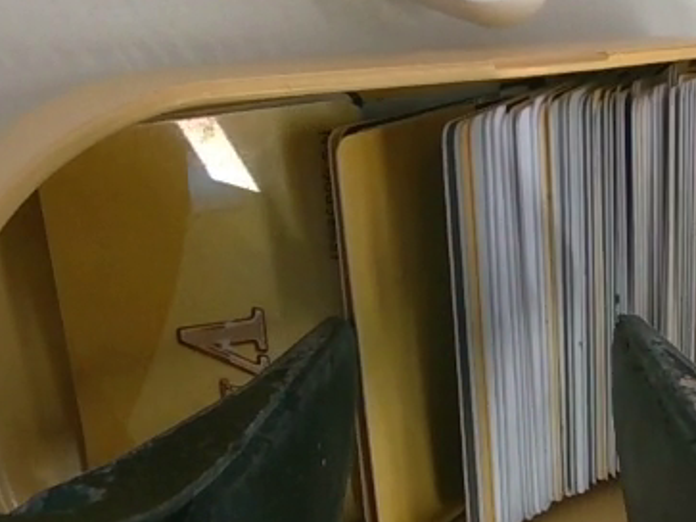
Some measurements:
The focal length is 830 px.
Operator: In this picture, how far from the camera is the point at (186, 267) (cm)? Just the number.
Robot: 13.7
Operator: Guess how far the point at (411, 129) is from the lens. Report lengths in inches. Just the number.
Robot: 5.5
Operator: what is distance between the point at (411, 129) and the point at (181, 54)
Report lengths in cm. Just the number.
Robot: 4.2
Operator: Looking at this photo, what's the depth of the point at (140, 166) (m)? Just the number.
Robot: 0.131
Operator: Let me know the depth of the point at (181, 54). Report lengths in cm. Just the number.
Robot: 14.7
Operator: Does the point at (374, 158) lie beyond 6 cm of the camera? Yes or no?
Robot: yes
